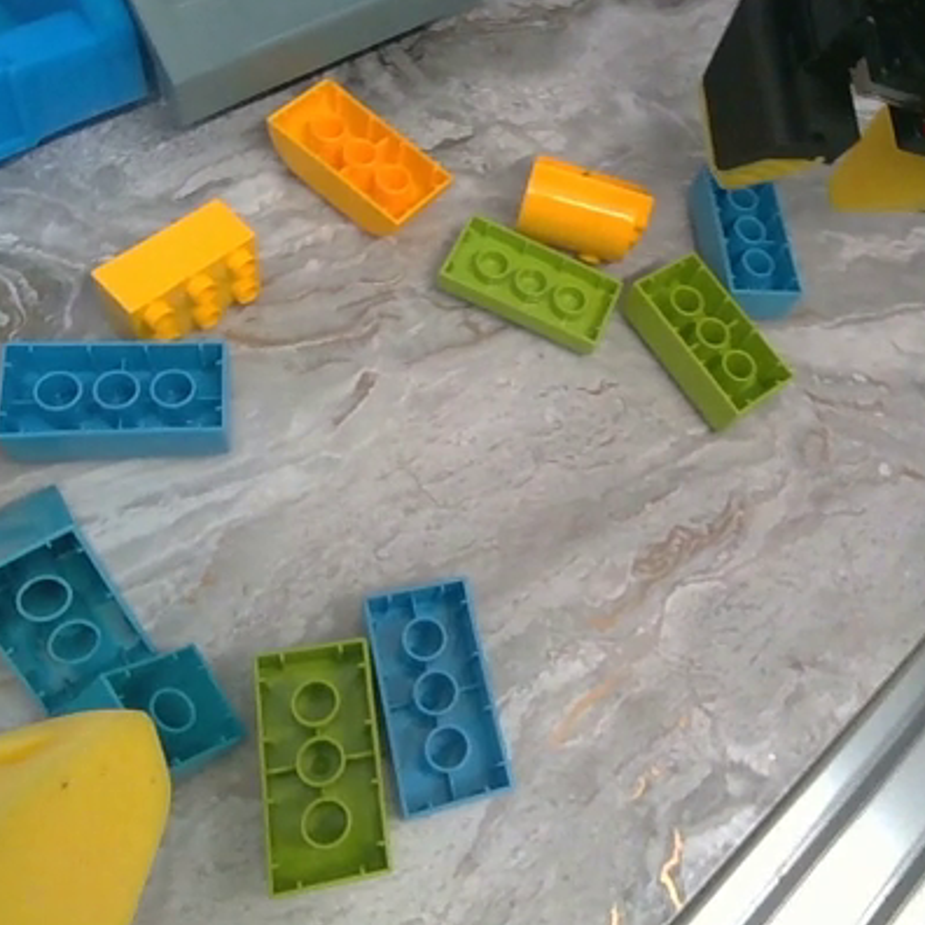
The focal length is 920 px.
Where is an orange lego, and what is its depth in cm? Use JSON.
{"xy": [335, 143], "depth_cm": 33.9}
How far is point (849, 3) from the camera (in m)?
0.26
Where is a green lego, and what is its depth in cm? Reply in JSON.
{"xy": [536, 288], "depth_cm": 35.3}
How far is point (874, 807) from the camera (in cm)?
30.8
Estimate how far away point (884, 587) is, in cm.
34.5
